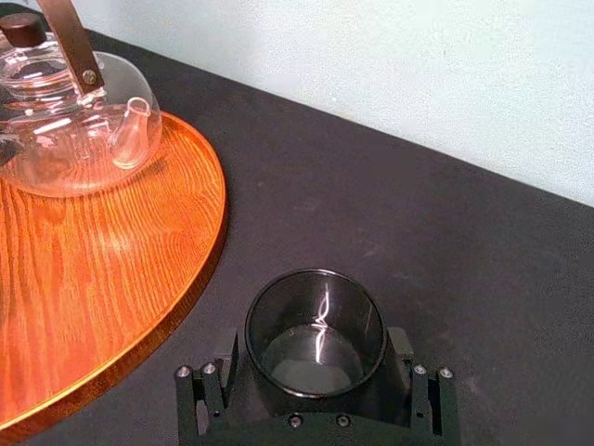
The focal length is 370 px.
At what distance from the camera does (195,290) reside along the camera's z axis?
0.786ft

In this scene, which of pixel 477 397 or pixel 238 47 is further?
pixel 238 47

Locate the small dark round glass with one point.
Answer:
(316, 329)

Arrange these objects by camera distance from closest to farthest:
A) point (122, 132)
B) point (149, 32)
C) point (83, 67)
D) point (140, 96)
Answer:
point (83, 67) < point (122, 132) < point (140, 96) < point (149, 32)

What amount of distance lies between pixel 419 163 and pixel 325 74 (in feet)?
0.442

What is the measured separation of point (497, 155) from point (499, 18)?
0.113 meters

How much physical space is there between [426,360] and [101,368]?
0.184 meters

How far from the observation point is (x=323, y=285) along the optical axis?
0.193 meters

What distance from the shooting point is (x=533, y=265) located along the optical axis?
0.263 meters

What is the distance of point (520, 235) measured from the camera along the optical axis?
0.282 meters

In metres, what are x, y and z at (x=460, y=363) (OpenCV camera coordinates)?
(0.096, 0.080, 0.216)

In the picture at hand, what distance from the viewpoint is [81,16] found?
566 mm

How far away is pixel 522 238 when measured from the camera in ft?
0.919

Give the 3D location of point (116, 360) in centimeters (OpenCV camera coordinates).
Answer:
(-10.0, 7.2, 19.9)

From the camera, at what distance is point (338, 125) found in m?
0.386

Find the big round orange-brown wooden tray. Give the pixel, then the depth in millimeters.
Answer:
(94, 279), 253 millimeters

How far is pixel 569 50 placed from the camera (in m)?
0.251

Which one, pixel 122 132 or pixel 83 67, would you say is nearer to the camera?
pixel 83 67

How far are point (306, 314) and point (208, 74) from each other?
1.223 ft
